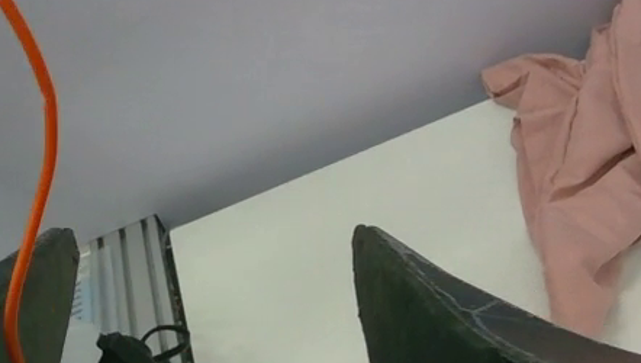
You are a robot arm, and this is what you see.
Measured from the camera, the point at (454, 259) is 61.5 centimetres away.
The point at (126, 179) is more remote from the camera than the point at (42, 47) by 12.6 centimetres.
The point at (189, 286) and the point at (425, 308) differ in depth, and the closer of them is the point at (425, 308).
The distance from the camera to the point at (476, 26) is 76.3 centimetres.
